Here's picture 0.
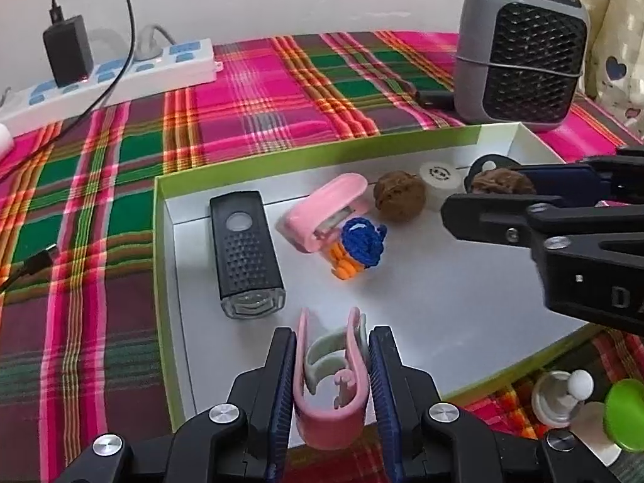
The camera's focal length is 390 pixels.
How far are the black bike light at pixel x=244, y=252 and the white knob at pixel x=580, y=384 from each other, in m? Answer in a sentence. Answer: The straight-line distance between the black bike light at pixel x=244, y=252 and the white knob at pixel x=580, y=384 is 0.150 meters.
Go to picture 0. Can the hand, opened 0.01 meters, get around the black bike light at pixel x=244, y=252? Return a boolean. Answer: false
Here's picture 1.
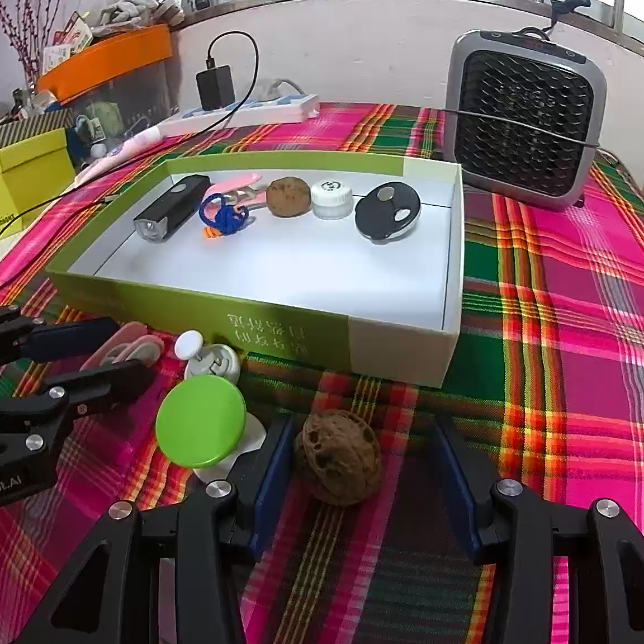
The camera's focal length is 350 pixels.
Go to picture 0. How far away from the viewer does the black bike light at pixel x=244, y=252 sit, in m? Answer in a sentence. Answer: Relative to the camera, the black bike light at pixel x=244, y=252 sits at a depth of 0.166 meters.
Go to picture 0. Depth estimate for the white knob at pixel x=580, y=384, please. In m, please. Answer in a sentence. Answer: The image puts the white knob at pixel x=580, y=384 at a depth of 0.118 meters.
